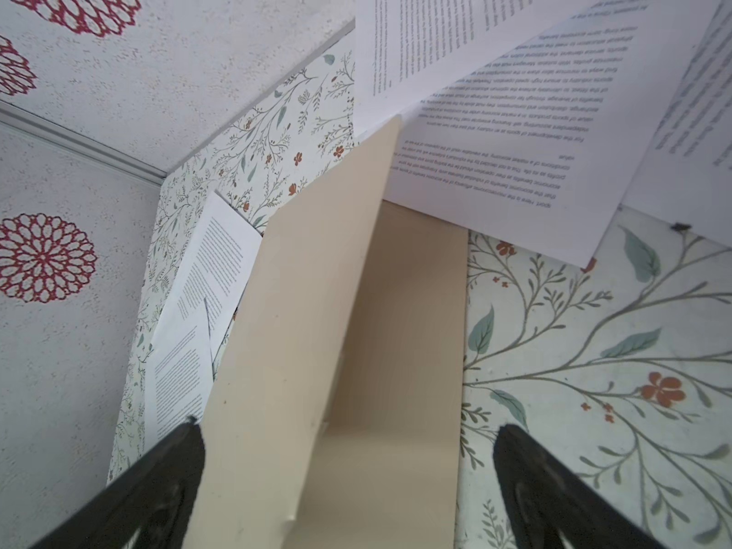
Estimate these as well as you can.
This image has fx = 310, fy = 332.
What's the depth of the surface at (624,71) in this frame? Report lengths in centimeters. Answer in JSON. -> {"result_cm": 19.9}
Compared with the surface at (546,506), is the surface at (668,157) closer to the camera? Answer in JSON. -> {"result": false}
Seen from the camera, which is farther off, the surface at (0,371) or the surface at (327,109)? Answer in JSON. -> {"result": "surface at (0,371)"}
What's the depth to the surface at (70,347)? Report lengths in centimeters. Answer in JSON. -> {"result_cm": 60.8}
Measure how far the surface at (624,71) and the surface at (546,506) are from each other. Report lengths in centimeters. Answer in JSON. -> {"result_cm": 24.3}
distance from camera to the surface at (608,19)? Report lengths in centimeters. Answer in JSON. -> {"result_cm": 21.0}
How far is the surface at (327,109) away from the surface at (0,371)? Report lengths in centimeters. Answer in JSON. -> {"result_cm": 73.3}
